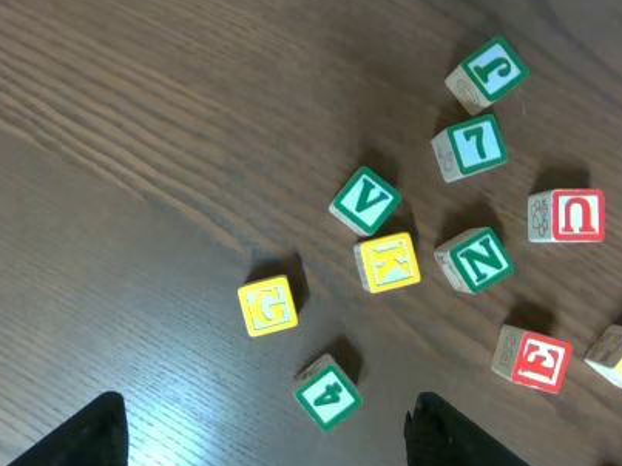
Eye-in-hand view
| depth of the surface at (457, 233) | 332mm |
| distance from the surface at (130, 270) to the surface at (457, 233) | 213mm |
| the surface at (130, 270) range from camera | 319mm |
